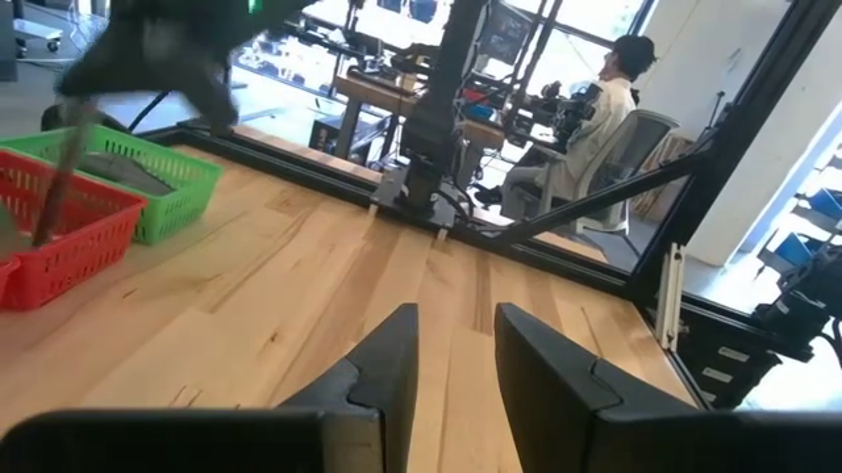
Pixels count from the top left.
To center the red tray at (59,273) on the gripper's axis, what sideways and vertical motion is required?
left 26.6 centimetres, then down 6.8 centimetres

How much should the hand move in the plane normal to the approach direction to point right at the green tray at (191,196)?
left 24.4 centimetres, then down 4.8 centimetres

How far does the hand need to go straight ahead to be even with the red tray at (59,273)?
17.2 centimetres

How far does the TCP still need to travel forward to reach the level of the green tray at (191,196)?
31.6 centimetres

